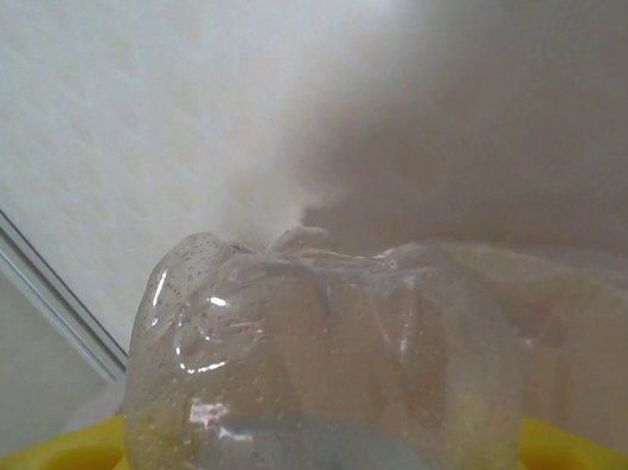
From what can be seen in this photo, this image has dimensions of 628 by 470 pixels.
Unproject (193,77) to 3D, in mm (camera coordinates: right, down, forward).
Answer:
(-68, -90, 266)

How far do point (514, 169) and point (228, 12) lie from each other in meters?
0.156

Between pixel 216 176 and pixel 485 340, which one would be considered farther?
pixel 216 176

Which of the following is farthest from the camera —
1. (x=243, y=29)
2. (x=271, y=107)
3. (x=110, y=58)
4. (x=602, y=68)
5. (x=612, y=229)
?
(x=110, y=58)

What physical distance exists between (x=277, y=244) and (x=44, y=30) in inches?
8.10

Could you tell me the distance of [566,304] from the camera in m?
0.189

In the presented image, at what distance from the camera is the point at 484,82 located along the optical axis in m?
0.194

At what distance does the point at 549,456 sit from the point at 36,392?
721 millimetres

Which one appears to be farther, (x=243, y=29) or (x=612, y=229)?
(x=243, y=29)

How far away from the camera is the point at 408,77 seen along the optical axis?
20.7cm

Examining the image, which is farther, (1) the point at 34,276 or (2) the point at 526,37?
(1) the point at 34,276

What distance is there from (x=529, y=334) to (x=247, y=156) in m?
0.185

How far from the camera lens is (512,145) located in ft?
0.675

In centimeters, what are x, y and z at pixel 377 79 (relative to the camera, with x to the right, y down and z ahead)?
(2.9, -7.1, 21.5)

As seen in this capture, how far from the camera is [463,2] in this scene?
178mm

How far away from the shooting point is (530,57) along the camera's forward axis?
0.591 feet

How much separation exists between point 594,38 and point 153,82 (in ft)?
0.757

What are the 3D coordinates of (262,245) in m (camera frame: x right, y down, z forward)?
(-0.038, 0.008, 0.343)

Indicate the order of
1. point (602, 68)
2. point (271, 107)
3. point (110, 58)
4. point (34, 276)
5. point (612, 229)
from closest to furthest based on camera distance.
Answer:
point (602, 68) < point (612, 229) < point (271, 107) < point (110, 58) < point (34, 276)

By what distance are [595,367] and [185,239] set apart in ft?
0.984

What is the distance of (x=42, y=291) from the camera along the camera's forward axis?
620mm

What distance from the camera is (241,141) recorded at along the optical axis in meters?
0.282

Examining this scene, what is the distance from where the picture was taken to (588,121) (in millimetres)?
185
